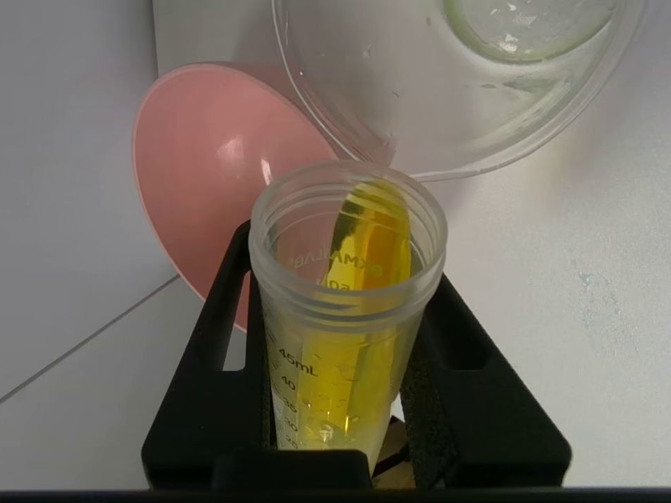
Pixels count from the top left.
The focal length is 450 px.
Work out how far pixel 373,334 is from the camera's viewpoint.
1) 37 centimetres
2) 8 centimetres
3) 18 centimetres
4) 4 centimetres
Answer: 2
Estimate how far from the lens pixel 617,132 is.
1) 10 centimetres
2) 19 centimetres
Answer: 2
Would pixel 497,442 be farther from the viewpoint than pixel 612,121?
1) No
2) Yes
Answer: 1
